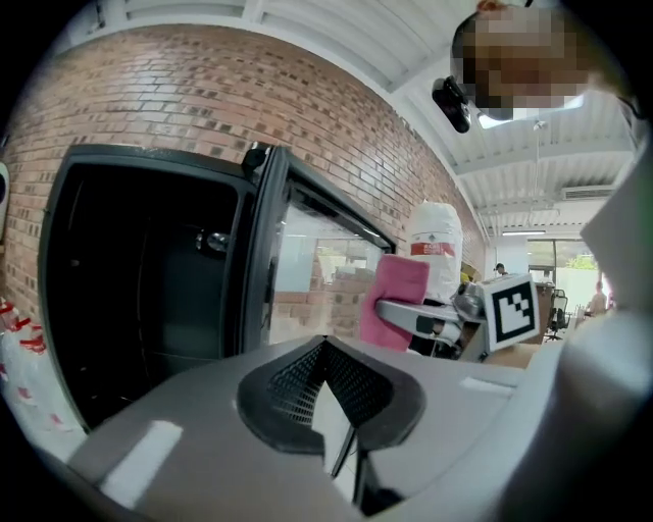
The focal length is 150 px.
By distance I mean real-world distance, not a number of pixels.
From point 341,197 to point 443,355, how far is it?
25.4 cm

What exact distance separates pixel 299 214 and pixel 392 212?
0.87 metres

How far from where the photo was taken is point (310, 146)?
1.994ft

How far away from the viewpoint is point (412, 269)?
183 mm

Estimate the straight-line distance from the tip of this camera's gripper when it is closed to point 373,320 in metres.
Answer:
0.12

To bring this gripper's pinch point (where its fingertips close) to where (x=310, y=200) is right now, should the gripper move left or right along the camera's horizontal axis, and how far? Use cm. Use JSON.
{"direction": "left", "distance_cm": 2.9}

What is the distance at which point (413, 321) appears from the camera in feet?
0.53

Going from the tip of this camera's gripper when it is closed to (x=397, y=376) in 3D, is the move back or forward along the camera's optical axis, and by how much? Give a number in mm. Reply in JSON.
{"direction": "back", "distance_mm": 58}

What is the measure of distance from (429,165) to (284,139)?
146.8 cm

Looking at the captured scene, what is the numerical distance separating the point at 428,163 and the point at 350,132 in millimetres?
1048

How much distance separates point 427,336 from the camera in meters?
0.15

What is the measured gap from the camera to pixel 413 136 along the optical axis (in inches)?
44.32

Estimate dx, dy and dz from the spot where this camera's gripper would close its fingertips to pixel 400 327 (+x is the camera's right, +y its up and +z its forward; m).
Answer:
(0.087, -0.038, 0.070)

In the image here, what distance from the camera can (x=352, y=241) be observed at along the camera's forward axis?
278mm

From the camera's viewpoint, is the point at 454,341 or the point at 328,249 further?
the point at 328,249

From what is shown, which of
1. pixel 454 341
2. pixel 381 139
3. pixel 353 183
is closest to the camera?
pixel 454 341

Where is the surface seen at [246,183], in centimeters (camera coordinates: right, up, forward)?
(-10.3, 9.6, 17.0)

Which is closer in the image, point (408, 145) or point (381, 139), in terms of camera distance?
point (381, 139)

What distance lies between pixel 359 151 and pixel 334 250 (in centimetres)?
80.7

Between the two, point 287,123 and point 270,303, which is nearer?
point 270,303

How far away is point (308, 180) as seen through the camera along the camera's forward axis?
6.38 inches

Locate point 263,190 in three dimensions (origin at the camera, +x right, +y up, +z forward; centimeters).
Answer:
(-5.8, 6.2, 12.6)

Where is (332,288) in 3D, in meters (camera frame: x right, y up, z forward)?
(0.008, -0.051, 0.260)

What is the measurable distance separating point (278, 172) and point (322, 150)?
2.203 ft

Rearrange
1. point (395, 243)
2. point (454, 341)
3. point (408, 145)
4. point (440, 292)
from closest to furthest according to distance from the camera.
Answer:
1. point (454, 341)
2. point (395, 243)
3. point (440, 292)
4. point (408, 145)

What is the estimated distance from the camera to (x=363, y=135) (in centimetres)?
77.8

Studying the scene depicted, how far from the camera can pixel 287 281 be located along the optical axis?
0.19 meters
